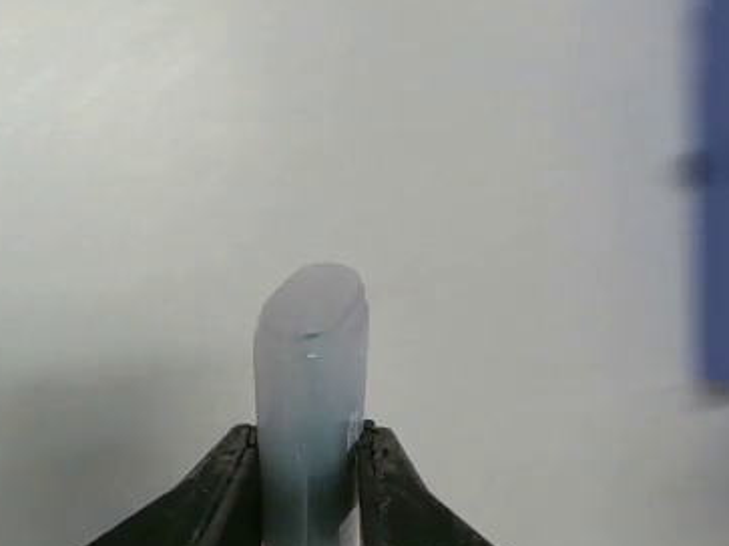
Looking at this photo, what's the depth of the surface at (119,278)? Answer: 28.5 cm
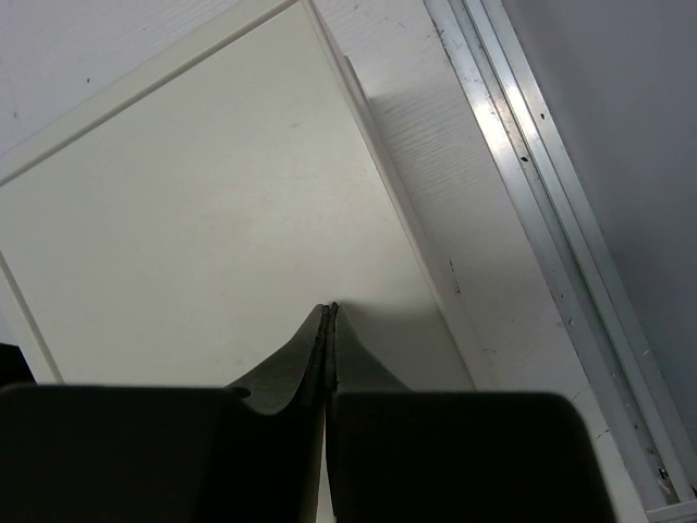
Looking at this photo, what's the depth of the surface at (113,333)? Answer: 16.8 cm
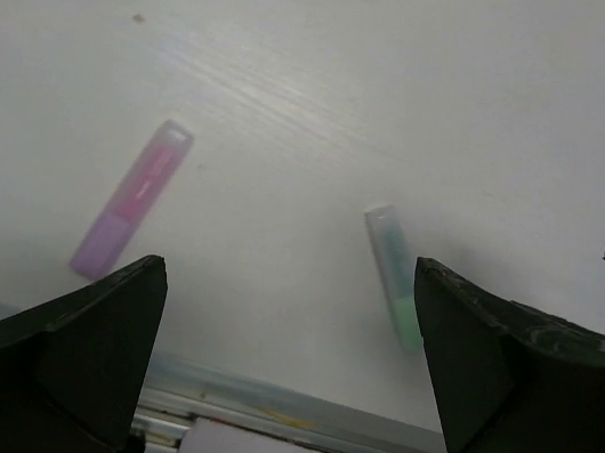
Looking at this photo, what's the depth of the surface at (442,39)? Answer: 35.1 cm
